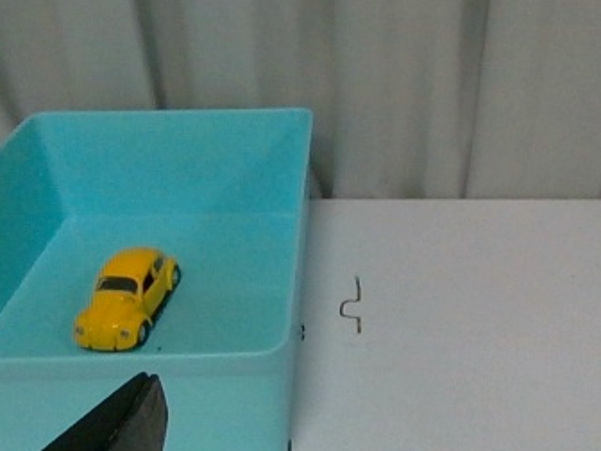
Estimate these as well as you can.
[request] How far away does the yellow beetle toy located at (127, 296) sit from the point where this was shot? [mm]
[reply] 488
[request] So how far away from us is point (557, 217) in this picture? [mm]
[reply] 649
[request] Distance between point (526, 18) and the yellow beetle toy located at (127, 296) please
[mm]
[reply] 366
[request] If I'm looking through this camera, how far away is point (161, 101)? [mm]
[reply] 634
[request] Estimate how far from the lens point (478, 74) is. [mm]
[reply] 587
